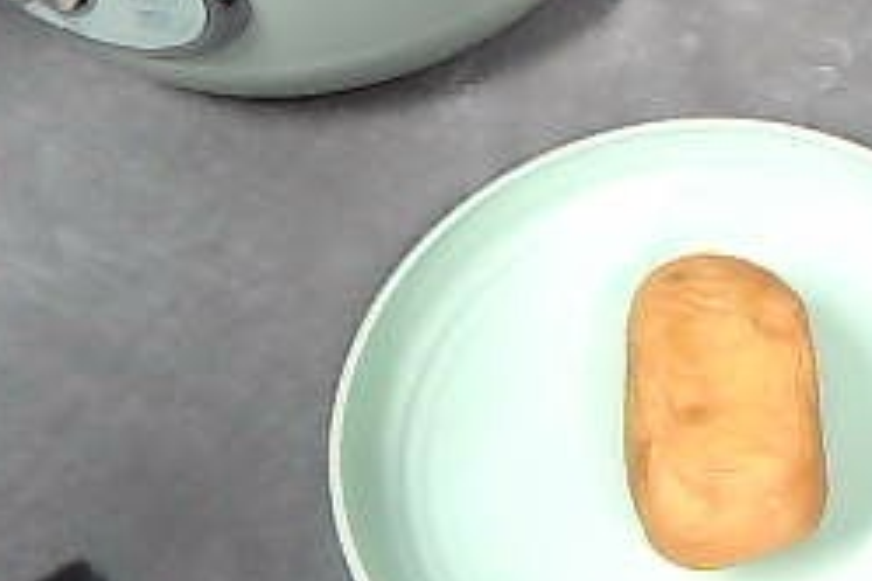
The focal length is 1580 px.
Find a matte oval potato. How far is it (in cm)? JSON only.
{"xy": [719, 418], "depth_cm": 39.4}
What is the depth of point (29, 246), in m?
0.529
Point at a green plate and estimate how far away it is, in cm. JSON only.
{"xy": [509, 568], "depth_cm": 43.1}
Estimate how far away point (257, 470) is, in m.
0.468
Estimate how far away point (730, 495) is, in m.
0.386
